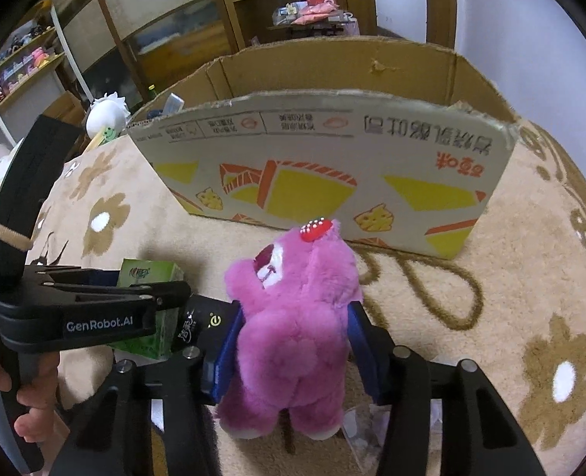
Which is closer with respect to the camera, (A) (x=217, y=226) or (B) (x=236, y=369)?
(B) (x=236, y=369)

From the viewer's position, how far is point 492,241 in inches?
5.43

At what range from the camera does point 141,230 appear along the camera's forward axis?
22.4 centimetres

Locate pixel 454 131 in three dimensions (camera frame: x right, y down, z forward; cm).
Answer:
(6.2, -4.2, 7.0)

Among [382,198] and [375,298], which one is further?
[375,298]

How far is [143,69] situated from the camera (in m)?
0.996

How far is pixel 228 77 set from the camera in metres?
0.215

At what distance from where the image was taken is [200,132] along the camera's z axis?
0.117 metres

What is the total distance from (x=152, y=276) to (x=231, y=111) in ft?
0.409

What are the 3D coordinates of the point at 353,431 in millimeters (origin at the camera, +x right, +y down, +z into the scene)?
(35, 110, 100)

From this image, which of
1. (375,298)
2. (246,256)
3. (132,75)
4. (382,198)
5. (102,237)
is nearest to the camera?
(382,198)

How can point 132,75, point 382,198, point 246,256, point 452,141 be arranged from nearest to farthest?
point 452,141 → point 382,198 → point 246,256 → point 132,75

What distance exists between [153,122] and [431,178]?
15.9 centimetres

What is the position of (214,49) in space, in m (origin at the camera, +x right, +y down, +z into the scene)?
(-0.437, -1.054, 0.963)

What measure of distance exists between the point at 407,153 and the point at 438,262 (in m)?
0.091

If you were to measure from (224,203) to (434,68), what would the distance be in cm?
21.6

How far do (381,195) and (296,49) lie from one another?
17.0 cm

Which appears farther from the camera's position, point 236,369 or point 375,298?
point 375,298

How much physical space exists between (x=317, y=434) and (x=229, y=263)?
0.443 ft

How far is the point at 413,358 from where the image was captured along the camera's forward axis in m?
0.065

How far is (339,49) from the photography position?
6.37 inches

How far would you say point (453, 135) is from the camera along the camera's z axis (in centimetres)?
7.2

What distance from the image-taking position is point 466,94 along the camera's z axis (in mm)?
127
